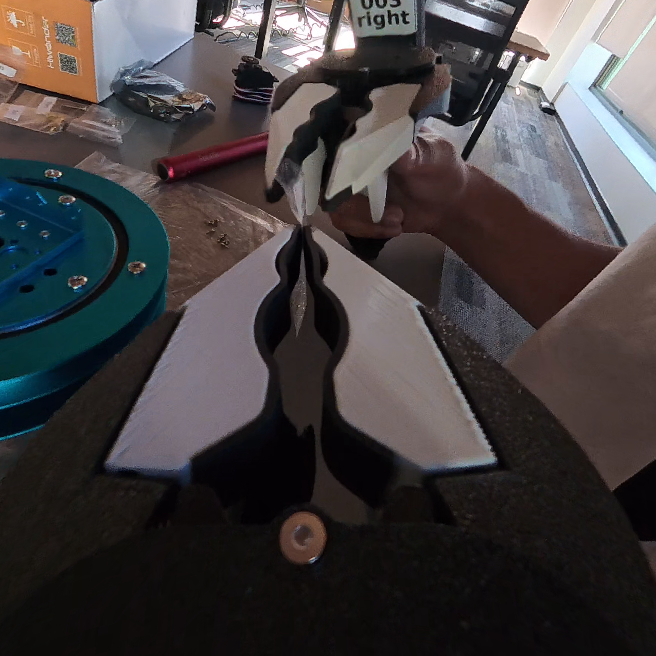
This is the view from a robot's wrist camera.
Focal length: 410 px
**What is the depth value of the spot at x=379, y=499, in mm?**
79 mm

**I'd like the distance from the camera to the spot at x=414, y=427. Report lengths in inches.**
2.9 in

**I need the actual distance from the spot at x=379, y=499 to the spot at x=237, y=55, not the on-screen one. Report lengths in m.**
0.689 m

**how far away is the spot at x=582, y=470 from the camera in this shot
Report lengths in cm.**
6.9 cm

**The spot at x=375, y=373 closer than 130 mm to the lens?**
yes

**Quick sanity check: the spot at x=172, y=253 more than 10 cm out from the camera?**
yes

